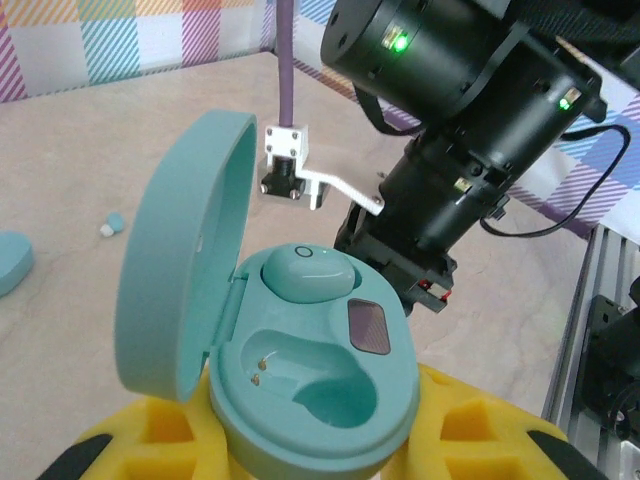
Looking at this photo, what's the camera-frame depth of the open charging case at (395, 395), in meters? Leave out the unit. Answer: 0.067
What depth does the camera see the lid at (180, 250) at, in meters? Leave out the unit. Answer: 0.052
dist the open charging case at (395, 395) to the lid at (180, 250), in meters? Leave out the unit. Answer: 0.043
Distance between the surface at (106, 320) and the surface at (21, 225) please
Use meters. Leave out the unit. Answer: 0.141
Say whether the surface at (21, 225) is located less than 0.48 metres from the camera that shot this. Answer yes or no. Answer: Yes
